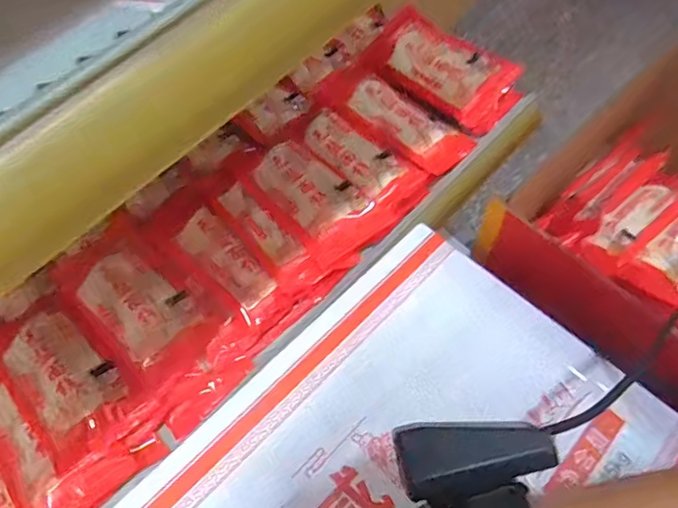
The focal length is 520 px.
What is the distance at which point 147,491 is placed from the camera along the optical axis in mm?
366

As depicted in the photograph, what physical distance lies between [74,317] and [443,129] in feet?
1.275

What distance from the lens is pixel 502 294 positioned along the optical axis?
0.416 metres

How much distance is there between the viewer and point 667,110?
24.96 inches

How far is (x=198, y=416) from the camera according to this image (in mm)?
430

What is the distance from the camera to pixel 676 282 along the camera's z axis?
0.579 m

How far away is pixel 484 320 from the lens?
0.409 meters

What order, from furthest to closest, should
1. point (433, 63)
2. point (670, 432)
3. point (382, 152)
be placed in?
point (433, 63) → point (382, 152) → point (670, 432)

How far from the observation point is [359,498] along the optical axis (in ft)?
1.130

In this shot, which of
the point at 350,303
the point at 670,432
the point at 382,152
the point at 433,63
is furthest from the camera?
the point at 433,63

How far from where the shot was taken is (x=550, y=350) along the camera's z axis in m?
0.392

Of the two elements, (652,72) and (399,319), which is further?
(652,72)

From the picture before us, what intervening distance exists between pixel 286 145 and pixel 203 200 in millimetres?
97

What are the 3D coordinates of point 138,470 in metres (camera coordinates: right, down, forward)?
(-0.155, 0.167, 0.402)

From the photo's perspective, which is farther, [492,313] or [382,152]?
[382,152]

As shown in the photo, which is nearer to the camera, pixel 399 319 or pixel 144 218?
pixel 399 319

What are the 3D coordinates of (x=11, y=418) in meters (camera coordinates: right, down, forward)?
(-0.260, 0.131, 0.414)

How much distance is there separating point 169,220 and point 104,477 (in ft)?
0.720

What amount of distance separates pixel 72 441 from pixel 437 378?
0.273m

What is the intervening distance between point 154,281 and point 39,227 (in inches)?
11.36

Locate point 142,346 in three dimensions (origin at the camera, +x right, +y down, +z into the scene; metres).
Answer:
(-0.158, 0.074, 0.419)

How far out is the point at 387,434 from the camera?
36.5 centimetres

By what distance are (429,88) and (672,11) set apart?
0.872m
